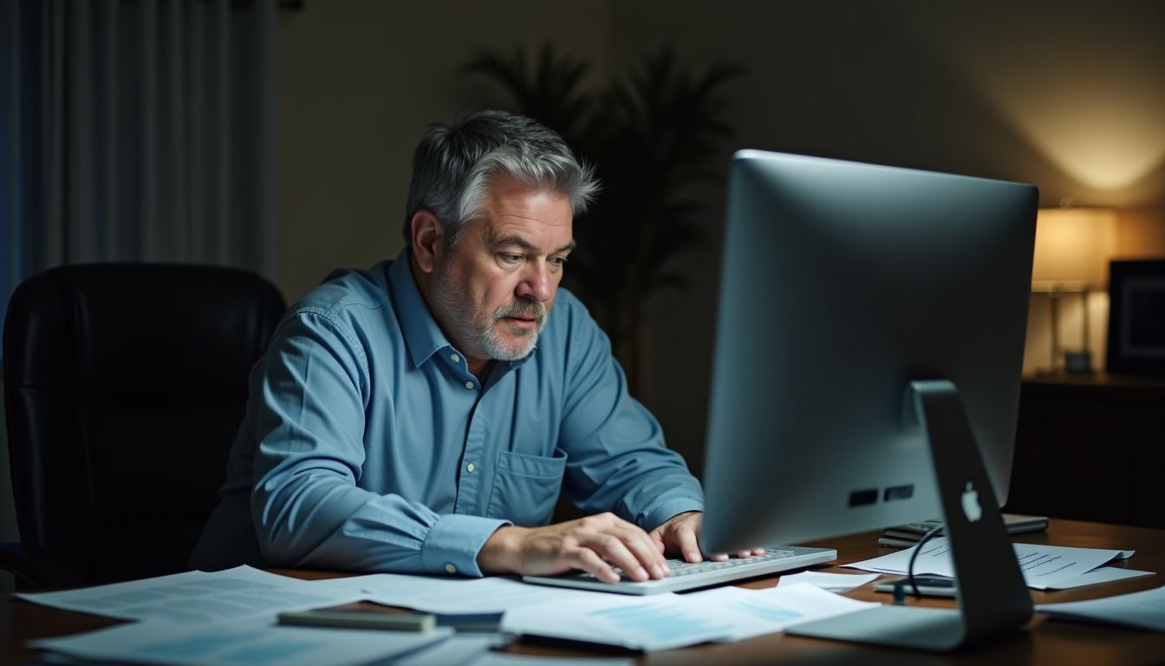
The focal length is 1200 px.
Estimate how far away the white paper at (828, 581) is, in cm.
141.4
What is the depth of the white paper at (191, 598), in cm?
125.9
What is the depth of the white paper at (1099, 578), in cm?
143.5
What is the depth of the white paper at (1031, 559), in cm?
151.7
